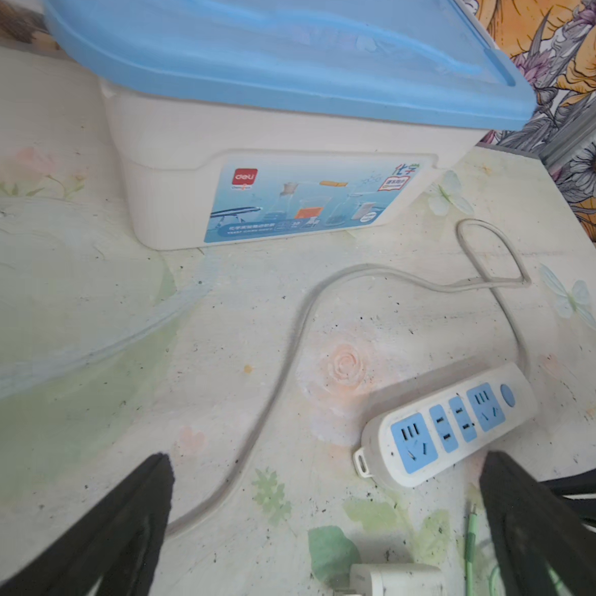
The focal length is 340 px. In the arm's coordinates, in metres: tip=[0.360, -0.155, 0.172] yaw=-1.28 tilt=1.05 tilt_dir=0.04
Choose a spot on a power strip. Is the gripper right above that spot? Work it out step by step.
Power strip: at (425, 435)
Where the gripper would land: (232, 487)
Gap right in the picture ~ 0.142 m
Gap up in the picture ~ 0.034 m
Picture right, in the arm's axes = (cos(yaw), sin(yaw)) = (cos(-1.28), sin(-1.28)) = (0.287, -0.958)
Picture up, in the arm's axes = (-sin(yaw), cos(yaw)) = (0.958, 0.287)
Move = gap right * picture right + gap up * picture up = 0.142 * (0.287, -0.958) + 0.034 * (0.958, 0.287) = (0.073, -0.126) m
New position = tip + move = (0.360, -0.155) + (0.073, -0.126) = (0.433, -0.281) m
Length of the move = sqrt(0.073**2 + (-0.126)**2) = 0.146 m
Lined up (within 0.02 m)? 0.146 >= 0.02, so no
